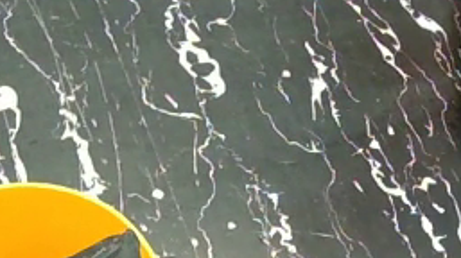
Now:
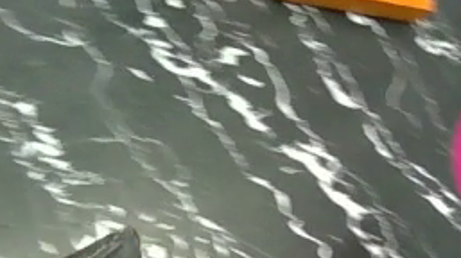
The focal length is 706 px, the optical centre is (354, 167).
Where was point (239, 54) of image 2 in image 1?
[431, 183]
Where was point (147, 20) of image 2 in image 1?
[371, 143]
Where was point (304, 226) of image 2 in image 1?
out of view
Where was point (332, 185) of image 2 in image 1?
out of view
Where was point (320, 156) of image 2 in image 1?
out of view
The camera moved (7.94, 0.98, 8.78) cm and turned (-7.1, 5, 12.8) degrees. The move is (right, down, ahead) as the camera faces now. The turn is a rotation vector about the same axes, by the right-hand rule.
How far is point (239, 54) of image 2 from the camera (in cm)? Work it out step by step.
In image 1: (431, 183)
Lens distortion: small
Corrected for the turn = (431, 183) rotated by (7.1, -5, -12.8) degrees = (362, 85)
Parallax in x = 362 - 239 = 123 px
Pixels from centre = 362 - 354 = 8 px
Depth = (focal length * move right - pixels from centre * move ahead) / parallax = (706 * 7.94 - 8 * 8.78) / 123 = (5605.64 - 70.24) / 123 = 5535.4 / 123 = 45.0 cm
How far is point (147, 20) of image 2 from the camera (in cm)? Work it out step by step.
In image 1: (371, 143)
Lens distortion: small
Corrected for the turn = (371, 143) rotated by (7.1, -5, -12.8) degrees = (294, 59)
Parallax in x = 294 - 147 = 147 px
Pixels from centre = 294 - 354 = -60 px
Depth = (focal length * move right - pixels from centre * move ahead) / parallax = (706 * 7.94 - (-60) * 8.78) / 147 = (5605.64 - (-526.8)) / 147 = 6132.44 / 147 = 41.7 cm
